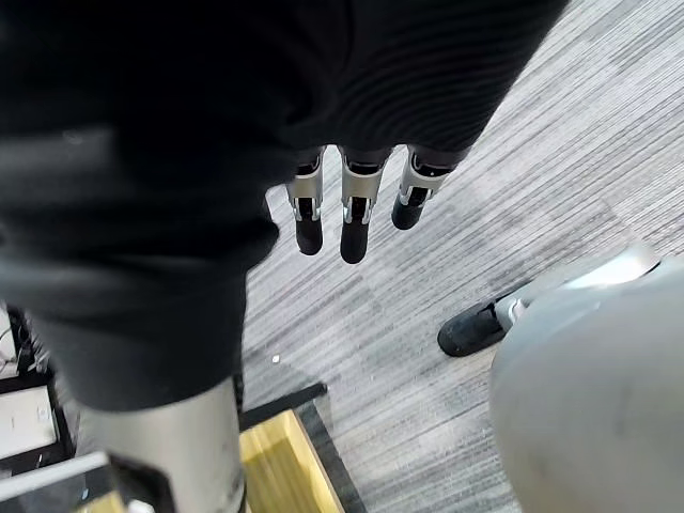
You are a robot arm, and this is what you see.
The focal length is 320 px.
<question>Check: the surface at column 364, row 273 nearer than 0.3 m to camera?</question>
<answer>No.</answer>
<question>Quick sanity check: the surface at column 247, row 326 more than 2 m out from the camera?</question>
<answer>No.</answer>
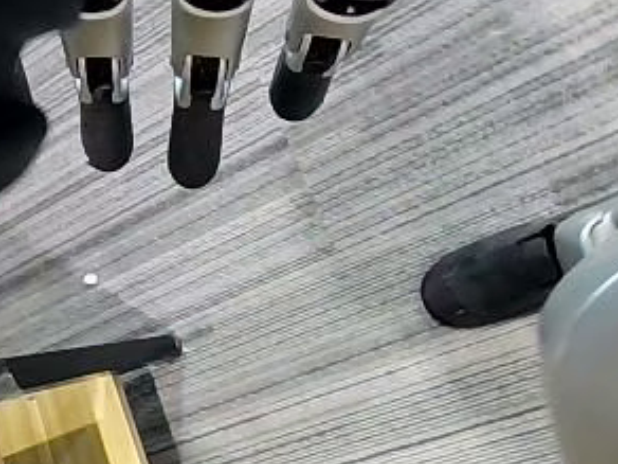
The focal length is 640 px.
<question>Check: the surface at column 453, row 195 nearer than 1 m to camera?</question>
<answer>Yes.</answer>
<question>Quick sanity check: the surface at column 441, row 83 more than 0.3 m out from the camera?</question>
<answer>Yes.</answer>
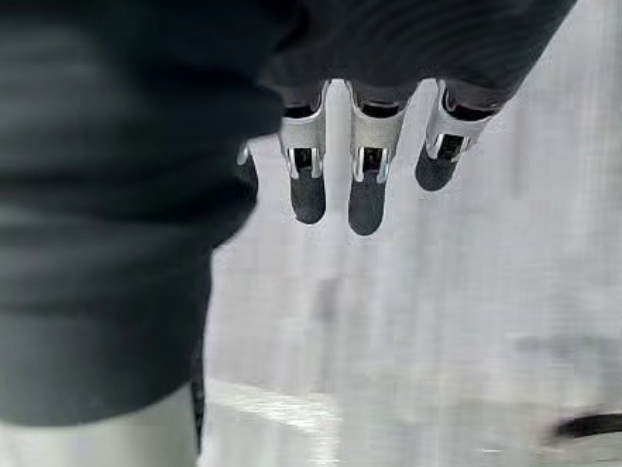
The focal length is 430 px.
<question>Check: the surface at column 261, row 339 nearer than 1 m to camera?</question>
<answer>Yes.</answer>
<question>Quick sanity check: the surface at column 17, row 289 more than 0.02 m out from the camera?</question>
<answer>Yes.</answer>
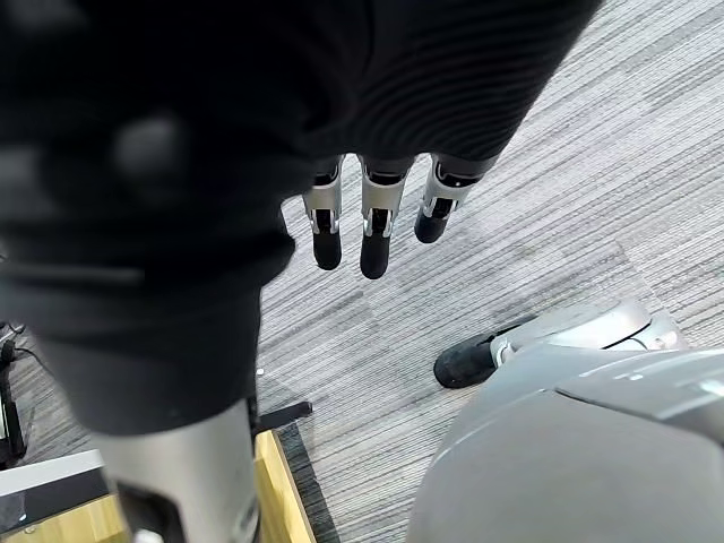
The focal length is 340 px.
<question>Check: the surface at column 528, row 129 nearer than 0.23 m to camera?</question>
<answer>No.</answer>
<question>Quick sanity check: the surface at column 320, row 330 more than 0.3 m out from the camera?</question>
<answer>Yes.</answer>
